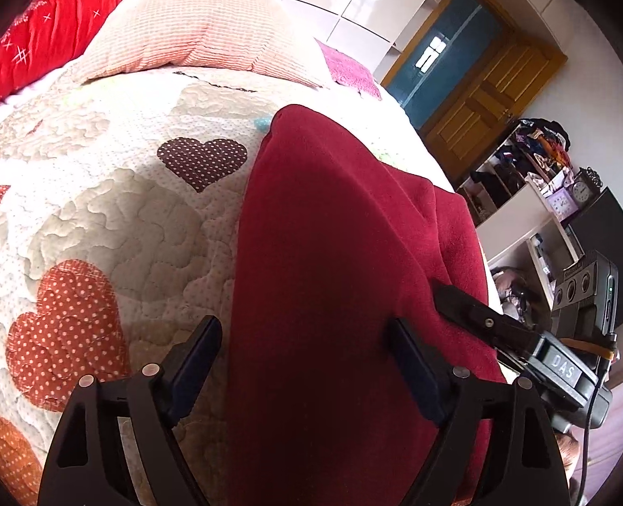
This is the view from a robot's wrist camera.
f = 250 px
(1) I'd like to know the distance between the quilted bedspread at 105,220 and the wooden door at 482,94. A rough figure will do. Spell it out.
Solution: Two thousand nine hundred eighty-seven millimetres.
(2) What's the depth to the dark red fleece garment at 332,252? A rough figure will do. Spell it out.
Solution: One hundred fifteen millimetres.
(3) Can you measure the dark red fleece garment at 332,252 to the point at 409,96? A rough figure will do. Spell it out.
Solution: Three thousand one hundred thirty-three millimetres.
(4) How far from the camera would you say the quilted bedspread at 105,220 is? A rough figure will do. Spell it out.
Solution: One hundred seventeen millimetres.
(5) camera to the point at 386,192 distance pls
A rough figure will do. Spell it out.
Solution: One hundred fifty-seven millimetres.
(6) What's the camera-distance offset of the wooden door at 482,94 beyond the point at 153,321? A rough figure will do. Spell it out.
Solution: One thousand six hundred twenty-three millimetres.
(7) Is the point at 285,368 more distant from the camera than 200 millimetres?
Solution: No.
